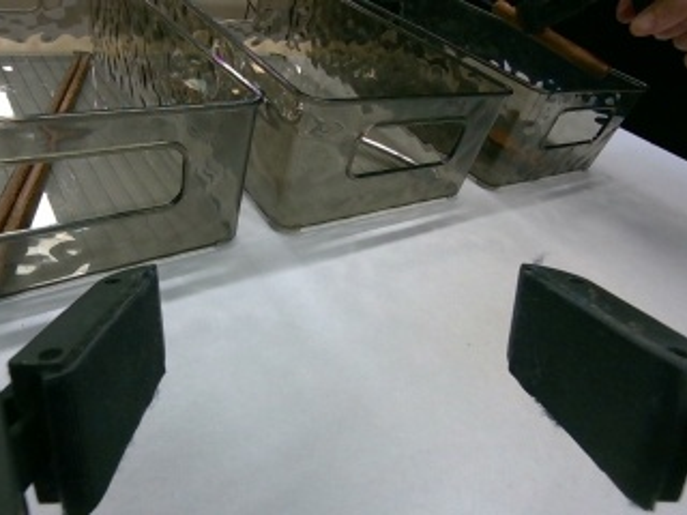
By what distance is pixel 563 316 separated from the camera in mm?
88

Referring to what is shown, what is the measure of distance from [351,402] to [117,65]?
289mm

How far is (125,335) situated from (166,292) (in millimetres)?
126

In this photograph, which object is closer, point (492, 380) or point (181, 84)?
point (492, 380)

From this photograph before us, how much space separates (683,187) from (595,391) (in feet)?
1.58

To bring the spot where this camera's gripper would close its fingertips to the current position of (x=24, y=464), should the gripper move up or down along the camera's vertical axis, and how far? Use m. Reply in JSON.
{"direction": "down", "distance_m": 0.020}

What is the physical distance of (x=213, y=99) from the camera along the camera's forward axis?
0.22 m

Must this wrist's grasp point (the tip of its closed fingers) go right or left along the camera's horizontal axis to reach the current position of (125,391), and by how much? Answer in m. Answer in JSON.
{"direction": "left", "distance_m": 0.037}

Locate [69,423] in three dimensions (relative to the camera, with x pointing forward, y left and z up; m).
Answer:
(0.061, 0.038, -0.023)

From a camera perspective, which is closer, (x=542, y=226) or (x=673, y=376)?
(x=673, y=376)

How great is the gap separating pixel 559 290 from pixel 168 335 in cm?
14.5

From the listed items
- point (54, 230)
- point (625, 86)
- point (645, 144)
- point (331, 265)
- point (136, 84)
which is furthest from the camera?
point (645, 144)

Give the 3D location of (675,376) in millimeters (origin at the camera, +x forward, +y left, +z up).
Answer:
(69, -46, -17)

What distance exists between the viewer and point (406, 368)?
0.20 meters

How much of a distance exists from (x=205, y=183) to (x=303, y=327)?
2.99 inches

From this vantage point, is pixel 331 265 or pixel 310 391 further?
pixel 331 265

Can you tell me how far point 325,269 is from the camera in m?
0.24

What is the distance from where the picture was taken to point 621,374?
0.08 m

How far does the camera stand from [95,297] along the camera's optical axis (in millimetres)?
80

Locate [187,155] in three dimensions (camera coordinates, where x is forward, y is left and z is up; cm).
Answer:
(18.2, 6.3, 4.1)

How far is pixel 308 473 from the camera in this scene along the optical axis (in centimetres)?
15.5

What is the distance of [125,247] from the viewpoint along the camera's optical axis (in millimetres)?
191

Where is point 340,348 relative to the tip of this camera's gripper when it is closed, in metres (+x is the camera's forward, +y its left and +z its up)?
(0.087, 0.001, -0.032)

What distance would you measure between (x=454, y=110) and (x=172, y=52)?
0.16m

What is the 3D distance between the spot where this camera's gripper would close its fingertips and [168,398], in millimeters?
88

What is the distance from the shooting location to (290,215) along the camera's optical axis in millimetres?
246

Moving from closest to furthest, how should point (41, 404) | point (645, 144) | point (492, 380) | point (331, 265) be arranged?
point (41, 404) → point (492, 380) → point (331, 265) → point (645, 144)
